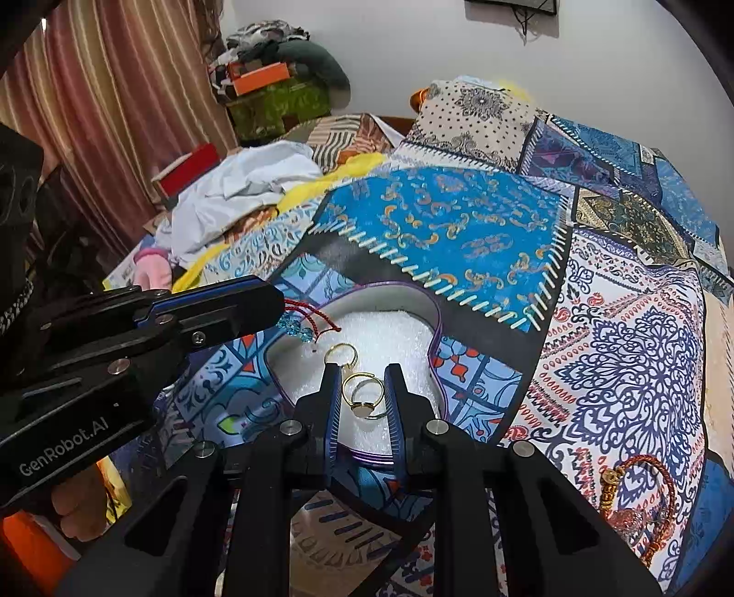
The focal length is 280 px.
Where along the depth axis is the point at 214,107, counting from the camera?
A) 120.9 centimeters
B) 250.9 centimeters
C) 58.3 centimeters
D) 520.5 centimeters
A
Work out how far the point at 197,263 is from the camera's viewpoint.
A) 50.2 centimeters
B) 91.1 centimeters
A
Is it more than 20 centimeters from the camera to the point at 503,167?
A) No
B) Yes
B
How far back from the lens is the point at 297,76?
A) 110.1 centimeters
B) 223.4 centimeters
A
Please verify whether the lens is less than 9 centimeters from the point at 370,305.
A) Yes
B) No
B
